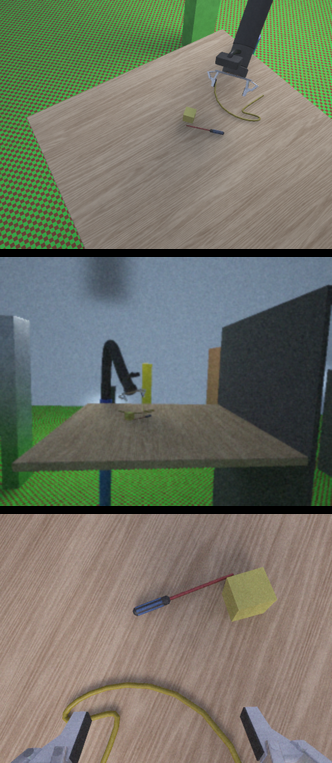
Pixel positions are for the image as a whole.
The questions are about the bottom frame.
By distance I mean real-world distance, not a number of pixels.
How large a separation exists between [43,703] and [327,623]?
34.5cm

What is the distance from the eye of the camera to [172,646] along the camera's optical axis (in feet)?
0.71

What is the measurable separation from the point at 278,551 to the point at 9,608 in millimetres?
380

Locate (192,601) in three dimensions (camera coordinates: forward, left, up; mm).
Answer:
(226, -34, 47)

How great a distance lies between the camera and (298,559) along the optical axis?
0.22 metres

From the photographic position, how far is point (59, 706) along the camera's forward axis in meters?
0.22

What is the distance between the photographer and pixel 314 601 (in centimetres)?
20.3

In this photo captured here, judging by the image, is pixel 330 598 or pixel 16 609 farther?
pixel 16 609

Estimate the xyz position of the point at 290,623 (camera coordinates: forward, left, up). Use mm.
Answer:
(201, -139, 16)

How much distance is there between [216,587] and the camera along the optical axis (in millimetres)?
225

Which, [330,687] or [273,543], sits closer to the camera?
[330,687]

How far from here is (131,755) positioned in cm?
19.7

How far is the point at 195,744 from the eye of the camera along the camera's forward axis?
0.19 metres

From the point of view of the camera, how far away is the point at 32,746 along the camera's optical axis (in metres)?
0.22

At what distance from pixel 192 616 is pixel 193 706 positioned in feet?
0.34

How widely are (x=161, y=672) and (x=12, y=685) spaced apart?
0.20 m

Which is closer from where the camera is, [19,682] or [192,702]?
[192,702]
